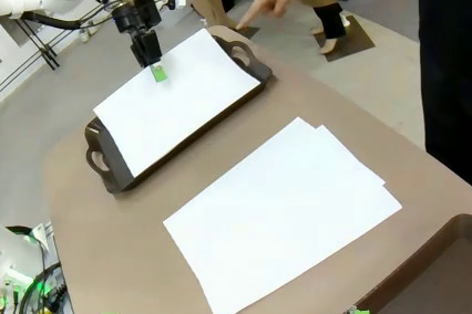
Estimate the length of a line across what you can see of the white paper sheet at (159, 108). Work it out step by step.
Actual size ≈ 31.4 cm
Edge pixels: (116, 141), (228, 56)
Size in pixels = √((228 - 116)² + (141 - 56)²) = 141 px
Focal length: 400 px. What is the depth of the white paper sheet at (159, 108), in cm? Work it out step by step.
Distance from the camera = focal length · actual size / size in pixels = 400 · 31.4 / 141 = 89.1 cm
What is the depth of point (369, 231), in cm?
51.3
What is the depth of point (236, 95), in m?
0.776
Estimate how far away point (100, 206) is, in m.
0.769
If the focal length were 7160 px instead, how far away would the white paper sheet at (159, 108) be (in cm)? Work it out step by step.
Distance from the camera = focal length · actual size / size in pixels = 7160 · 31.4 / 141 = 1594.5 cm
